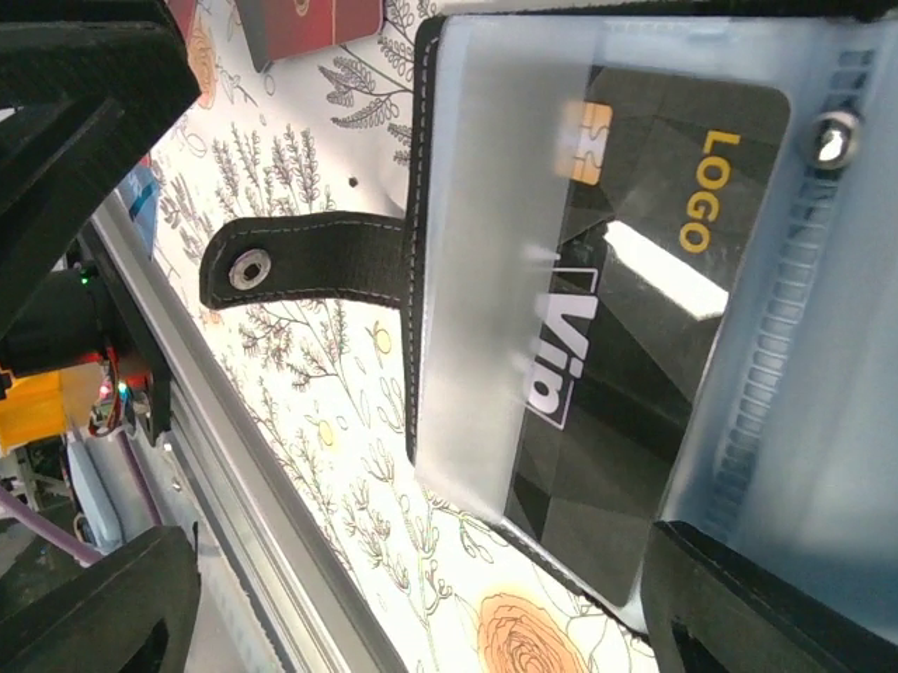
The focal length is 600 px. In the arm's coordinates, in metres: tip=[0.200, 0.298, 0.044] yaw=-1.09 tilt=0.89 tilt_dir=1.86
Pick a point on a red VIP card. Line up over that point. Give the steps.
Red VIP card: pixel (289, 28)
Going straight down, the gripper lands at: (545, 493)
Offset right in the picture ≈ -0.097 m
Offset up in the picture ≈ 0.095 m
Picture right, in the arm's axes = (cos(yaw), sin(yaw)) = (cos(-1.09), sin(-1.09)) = (0.462, -0.887)
Picture up, in the arm's axes = (-sin(yaw), cos(yaw)) = (0.887, 0.462)
Move = offset right × picture right + offset up × picture up = -0.097 × (0.462, -0.887) + 0.095 × (0.887, 0.462) = (0.039, 0.130) m
New position = tip + move = (0.200, 0.298) + (0.039, 0.130) = (0.239, 0.428) m
Distance to move = √(0.039² + 0.130²) = 0.136 m
Already lined up (within 0.02 m)? 0.136 ≥ 0.02, so no
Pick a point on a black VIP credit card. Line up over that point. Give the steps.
Black VIP credit card: pixel (672, 136)
Going straight down, the gripper lands at: (545, 493)
Offset right in the picture ≈ 0.020 m
Offset up in the picture ≈ 0.062 m
Picture right, in the arm's axes = (cos(yaw), sin(yaw)) = (cos(-1.09), sin(-1.09)) = (0.462, -0.887)
Picture up, in the arm's axes = (-sin(yaw), cos(yaw)) = (0.887, 0.462)
Move = offset right × picture right + offset up × picture up = 0.020 × (0.462, -0.887) + 0.062 × (0.887, 0.462) = (0.064, 0.011) m
New position = tip + move = (0.200, 0.298) + (0.064, 0.011) = (0.264, 0.309) m
Distance to move = √(0.064² + 0.011²) = 0.065 m
Already lined up (within 0.02 m)? 0.065 ≥ 0.02, so no
